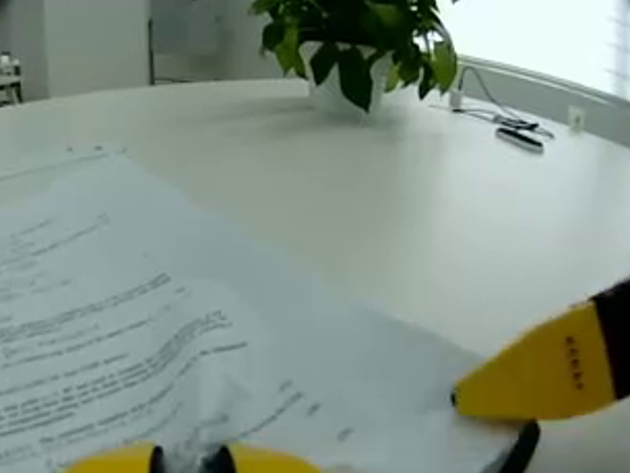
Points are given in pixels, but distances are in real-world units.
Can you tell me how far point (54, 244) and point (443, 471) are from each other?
0.219 meters

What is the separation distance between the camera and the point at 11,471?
0.087 metres

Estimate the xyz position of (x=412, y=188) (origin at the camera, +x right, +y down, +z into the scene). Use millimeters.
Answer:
(93, -44, 401)

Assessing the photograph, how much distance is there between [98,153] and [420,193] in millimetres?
330

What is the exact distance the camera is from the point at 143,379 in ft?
0.442

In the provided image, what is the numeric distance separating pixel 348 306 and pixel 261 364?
56mm

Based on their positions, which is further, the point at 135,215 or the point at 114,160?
the point at 114,160

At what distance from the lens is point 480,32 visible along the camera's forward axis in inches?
78.10

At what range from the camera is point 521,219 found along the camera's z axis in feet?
1.206

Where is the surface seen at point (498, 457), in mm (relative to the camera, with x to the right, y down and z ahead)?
(68, 72, 126)

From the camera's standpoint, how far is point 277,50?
2.487ft

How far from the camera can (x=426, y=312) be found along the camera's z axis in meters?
0.215

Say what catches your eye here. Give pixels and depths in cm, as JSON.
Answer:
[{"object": "printed page", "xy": [67, 335], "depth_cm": 14.6}, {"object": "green plant", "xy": [354, 11], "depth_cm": 62.7}]

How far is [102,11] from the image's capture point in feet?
7.330

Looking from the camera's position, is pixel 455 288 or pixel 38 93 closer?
pixel 455 288

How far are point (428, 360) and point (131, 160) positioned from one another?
0.350m

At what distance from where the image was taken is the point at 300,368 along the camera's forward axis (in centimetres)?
15.3

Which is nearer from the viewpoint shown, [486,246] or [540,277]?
[540,277]
